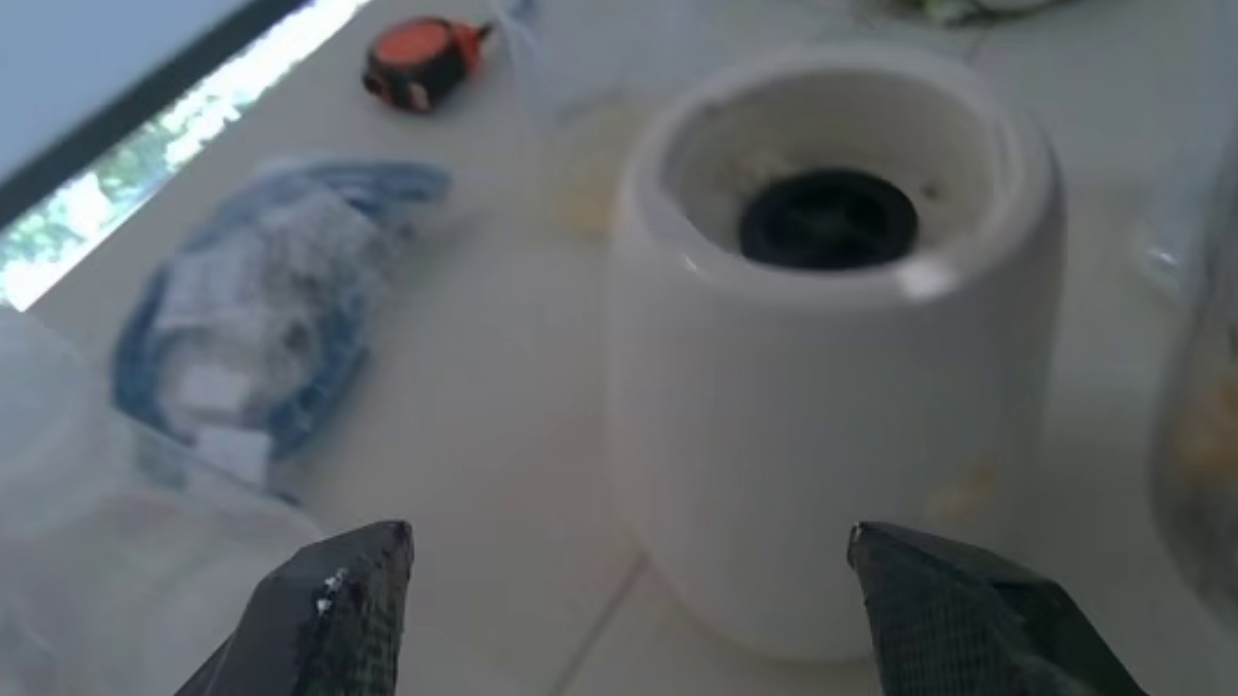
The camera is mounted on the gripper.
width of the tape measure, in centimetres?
~6.0 cm.
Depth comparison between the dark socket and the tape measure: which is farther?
The tape measure.
